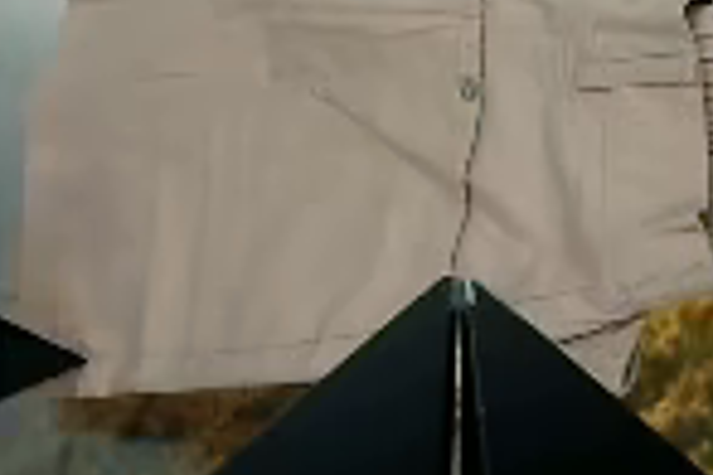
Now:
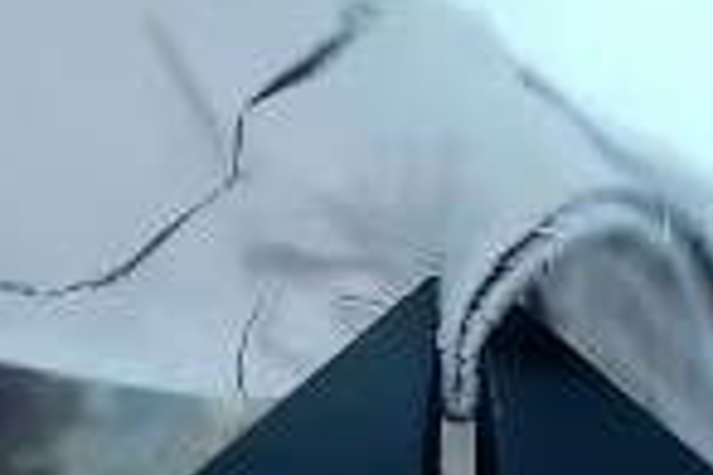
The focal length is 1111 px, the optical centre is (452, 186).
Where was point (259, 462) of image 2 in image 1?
on the gripper
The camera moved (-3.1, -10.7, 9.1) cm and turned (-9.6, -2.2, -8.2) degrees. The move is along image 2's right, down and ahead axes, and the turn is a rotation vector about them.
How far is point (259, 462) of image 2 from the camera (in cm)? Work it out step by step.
In image 1: it moves with the camera, so can't triangulate
Depth by eye ≈ 11.4 cm
